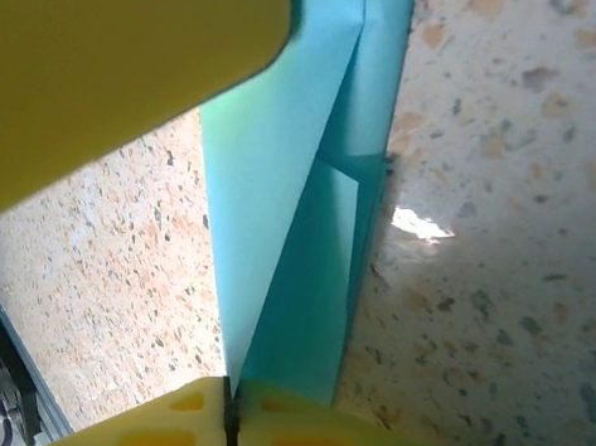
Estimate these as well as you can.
Find how much the blue paper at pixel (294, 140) is above or below the end effector axis, per the wrist camera. I need it in centimetres. -> 5.0 cm up.
side-to-side offset of the blue paper from fingertips
I need it in centimetres. -> 0.9 cm right.
